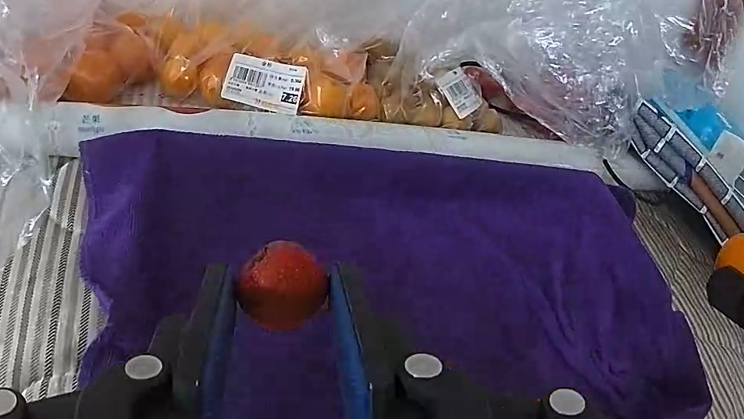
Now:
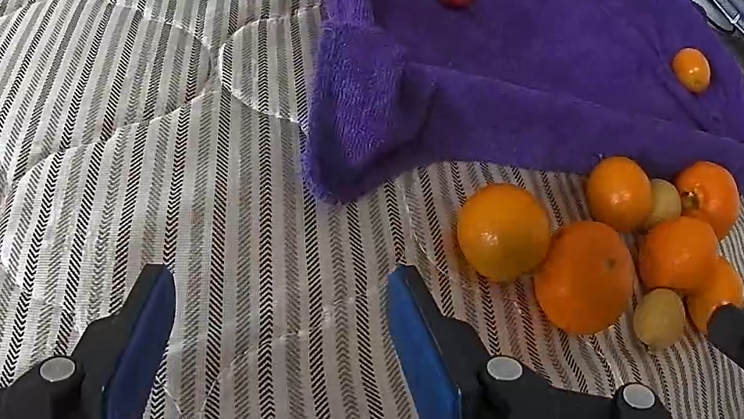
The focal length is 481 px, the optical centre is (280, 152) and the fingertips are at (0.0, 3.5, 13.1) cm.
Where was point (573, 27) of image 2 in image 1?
[442, 303]
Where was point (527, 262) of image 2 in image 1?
out of view
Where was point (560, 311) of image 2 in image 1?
out of view
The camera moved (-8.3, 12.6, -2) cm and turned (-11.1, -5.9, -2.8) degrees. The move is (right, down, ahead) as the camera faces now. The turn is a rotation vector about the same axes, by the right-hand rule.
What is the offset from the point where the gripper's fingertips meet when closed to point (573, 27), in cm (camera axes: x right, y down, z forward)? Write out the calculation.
In image 1: (442, 303)
Lens distortion: too large to triangulate
Depth ~ 26.5 cm
Right of the camera ~ 19.2 cm
Down from the camera ~ -8.2 cm
Offset = (right, down, depth) - fingertips = (19.2, -8.2, 26.5) - (0.0, 3.5, 13.1) = (19.2, -11.7, 13.4) cm
Between the fingers? no
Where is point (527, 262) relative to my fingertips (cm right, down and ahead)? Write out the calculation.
In image 1: out of view, so can't triangulate
Depth ~ 14.3 cm
Right of the camera ~ 8.3 cm
Down from the camera ~ 3.7 cm
Offset = (right, down, depth) - fingertips = (8.3, 3.7, 14.3) - (0.0, 3.5, 13.1) = (8.3, 0.2, 1.2) cm
Between the fingers? no
